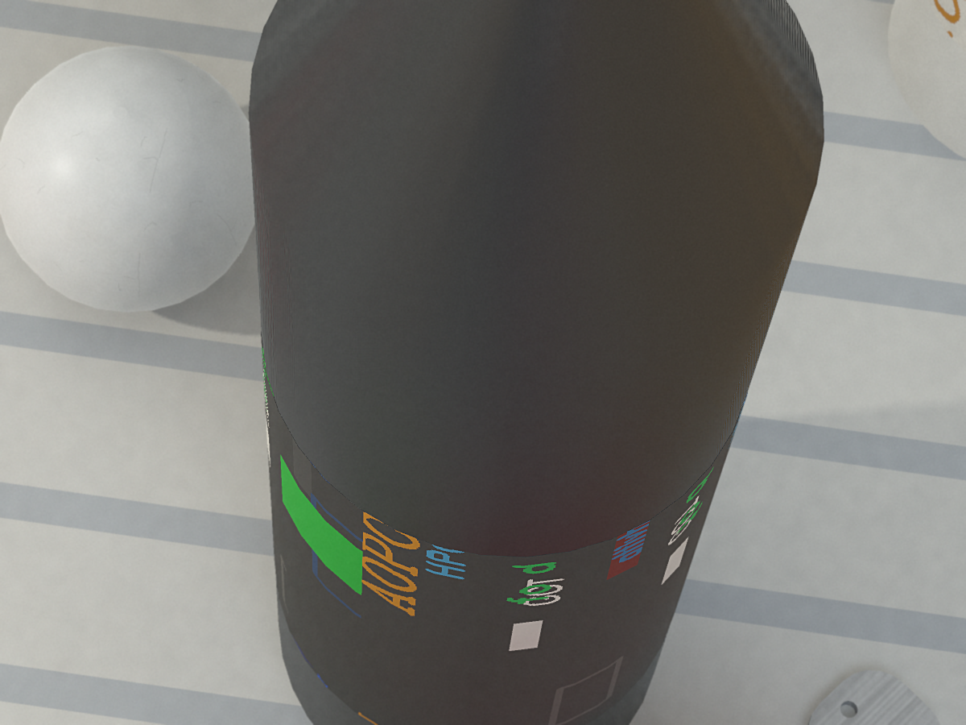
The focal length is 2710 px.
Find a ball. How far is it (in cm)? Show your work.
Position in the image: (127, 179)
Edges: (117, 47), (133, 311)
Span in pixels = √((133 - 117)² + (311 - 47)²) = 264 px
Physical span ≈ 6.0 cm
Depth = focal length × physical span / span in pixels = 2710 × 6.0 / 264 = 61.6 cm
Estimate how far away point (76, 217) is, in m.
0.605
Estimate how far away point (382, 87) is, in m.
0.379
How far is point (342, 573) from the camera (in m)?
0.503
